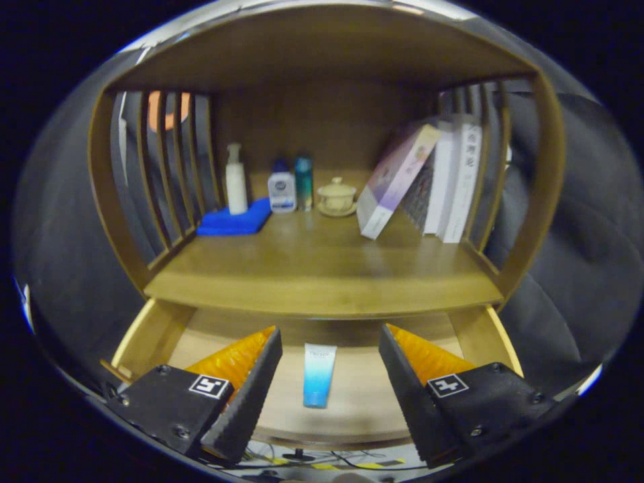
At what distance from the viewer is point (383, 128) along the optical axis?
421 millimetres

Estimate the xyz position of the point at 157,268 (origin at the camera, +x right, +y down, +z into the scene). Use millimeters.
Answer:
(-288, 52, 290)

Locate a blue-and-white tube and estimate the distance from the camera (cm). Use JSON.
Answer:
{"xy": [319, 376], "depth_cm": 22.8}

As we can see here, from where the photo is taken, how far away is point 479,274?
0.835 feet

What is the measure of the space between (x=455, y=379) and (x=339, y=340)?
254 millimetres

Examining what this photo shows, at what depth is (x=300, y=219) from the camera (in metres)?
0.464

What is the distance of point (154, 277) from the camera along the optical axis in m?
0.276

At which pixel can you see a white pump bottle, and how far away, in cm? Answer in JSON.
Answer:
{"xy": [236, 179], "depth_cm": 46.1}

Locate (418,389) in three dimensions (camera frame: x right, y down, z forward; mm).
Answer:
(39, 71, 62)

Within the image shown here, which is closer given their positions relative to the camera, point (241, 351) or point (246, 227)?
point (241, 351)

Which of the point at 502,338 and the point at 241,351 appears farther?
the point at 502,338

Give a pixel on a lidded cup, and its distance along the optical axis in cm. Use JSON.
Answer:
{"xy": [336, 197], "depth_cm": 43.4}

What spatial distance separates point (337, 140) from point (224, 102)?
319 millimetres

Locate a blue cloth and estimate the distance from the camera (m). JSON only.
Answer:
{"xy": [234, 222], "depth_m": 0.411}

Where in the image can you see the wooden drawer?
(151, 331)

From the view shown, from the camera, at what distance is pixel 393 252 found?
1.065ft

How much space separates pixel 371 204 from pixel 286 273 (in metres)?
0.200

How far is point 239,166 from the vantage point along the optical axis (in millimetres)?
454

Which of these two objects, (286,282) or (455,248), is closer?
(286,282)

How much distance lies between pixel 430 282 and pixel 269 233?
300 mm

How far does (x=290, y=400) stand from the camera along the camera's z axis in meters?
0.203

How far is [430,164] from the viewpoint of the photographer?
12.24 inches
